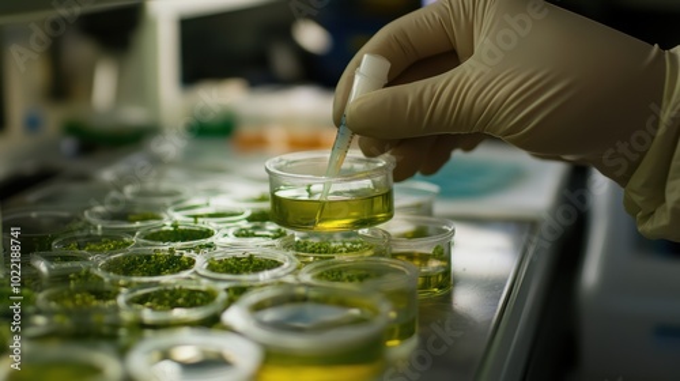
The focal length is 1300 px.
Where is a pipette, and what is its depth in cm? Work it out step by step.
Position in the image: (344, 136)
Edge pixels: (317, 219), (377, 55)
Size in pixels = √((377 − 317)² + (219 − 55)²) = 175 px
Real size ≈ 8.9 cm
Depth = focal length × real size ÷ size in pixels = 1300 × 8.9 ÷ 175 = 66.1 cm
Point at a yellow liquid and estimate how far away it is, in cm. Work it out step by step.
Position in the image: (331, 210)
Edge pixels: (272, 211), (393, 208)
Size in pixels = √((393 − 272)² + (211 − 208)²) = 121 px
Real size ≈ 6.0 cm
Depth = focal length × real size ÷ size in pixels = 1300 × 6.0 ÷ 121 = 64.5 cm
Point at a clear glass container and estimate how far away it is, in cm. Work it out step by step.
Position in the image: (342, 196)
Edge pixels: (269, 189), (392, 193)
Size in pixels = √((392 − 269)² + (193 − 189)²) = 123 px
Real size ≈ 6.1 cm
Depth = focal length × real size ÷ size in pixels = 1300 × 6.1 ÷ 123 = 64.5 cm
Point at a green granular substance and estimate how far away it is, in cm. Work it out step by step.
Position in the image: (148, 264)
Edge pixels: (102, 267), (195, 261)
Size in pixels = √((195 − 102)² + (267 − 261)²) = 93 px
Real size ≈ 4.4 cm
Depth = focal length × real size ÷ size in pixels = 1300 × 4.4 ÷ 93 = 61.5 cm
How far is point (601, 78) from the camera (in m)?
0.620
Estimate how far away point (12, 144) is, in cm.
93.1
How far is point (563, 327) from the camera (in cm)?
88.4
